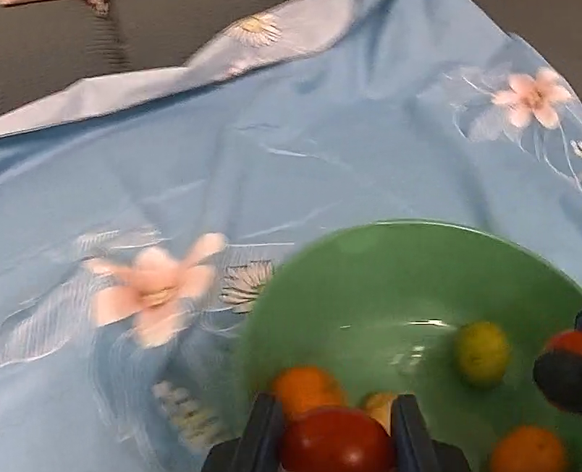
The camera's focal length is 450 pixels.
**distance camera point [71, 326]
Options: 0.126 m | 0.262 m**
0.262 m

**depth from camera for point [395, 162]
Options: 0.474 m | 0.848 m**
0.474 m

**How much farther than point [522, 313] is point [502, 94] from the camera?
Options: 0.216 m | 0.097 m | 0.322 m | 0.145 m**
0.322 m

**Please determine whether point [527, 338] is closer to the camera than point [163, 149].
Options: No | Yes**
Yes

**is point [439, 262] further away than 0.1 m from cam
Options: No | Yes**
Yes

**Roughly how far is point [522, 313] from point [71, 326] in the actual scene?
Options: 0.098 m | 0.292 m | 0.169 m**
0.292 m

